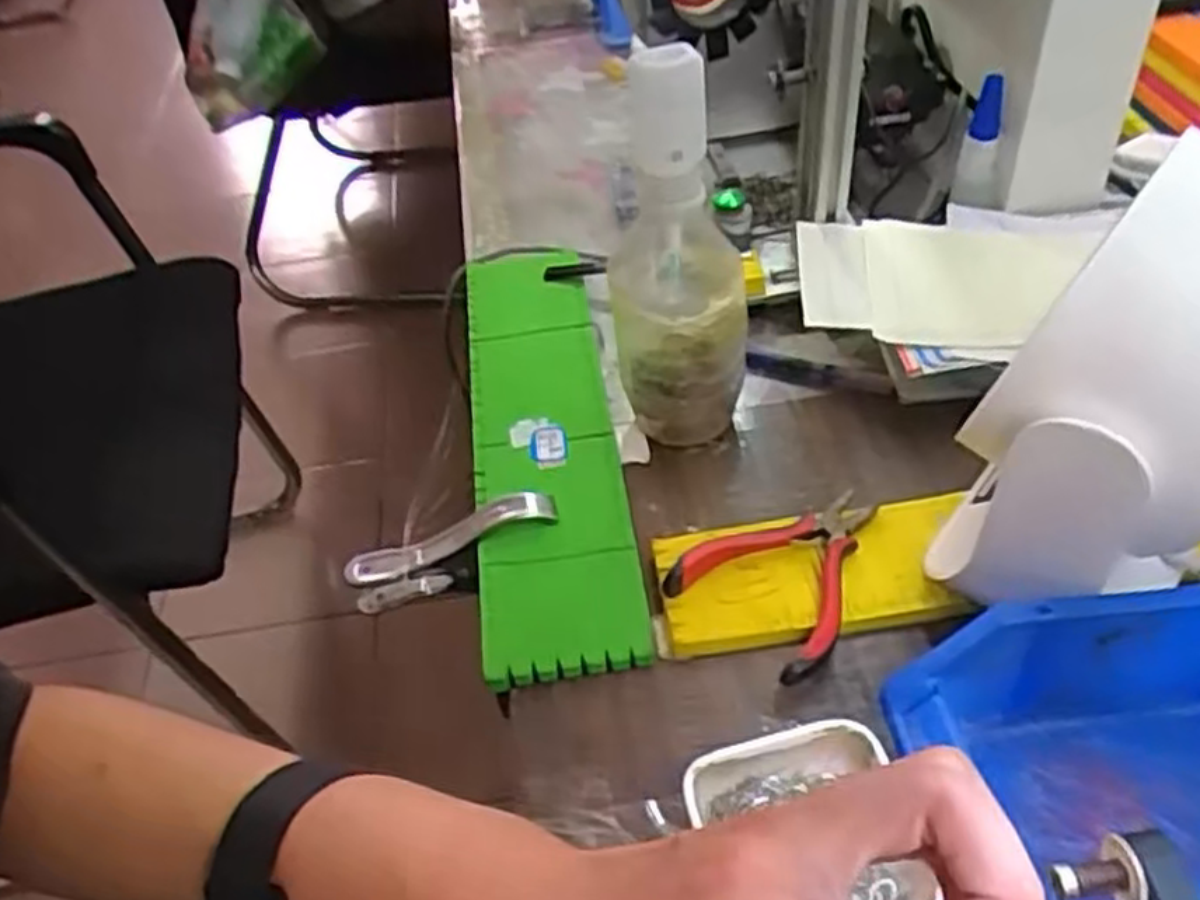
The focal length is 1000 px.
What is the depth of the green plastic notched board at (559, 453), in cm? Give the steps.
Edges: (518, 254), (570, 679)
True span across the line of sight ~ 25.7 cm
Span in pixels = sqrt((570 - 518)**2 + (679 - 254)**2) = 428 px
Distance = focal length * true span / span in pixels = 1000 * 25.7 / 428 = 60.0 cm
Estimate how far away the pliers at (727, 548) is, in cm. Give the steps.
Edges: (662, 595), (877, 507)
True span across the line of sight ~ 11.3 cm
Span in pixels = sqrt((877 - 662)**2 + (595 - 507)**2) = 232 px
Distance = focal length * true span / span in pixels = 1000 * 11.3 / 232 = 48.7 cm
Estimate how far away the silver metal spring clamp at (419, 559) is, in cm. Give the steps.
Edges: (349, 584), (553, 501)
True span across the line of sight ~ 11.8 cm
Span in pixels = sqrt((553 - 349)**2 + (584 - 501)**2) = 220 px
Distance = focal length * true span / span in pixels = 1000 * 11.8 / 220 = 53.6 cm
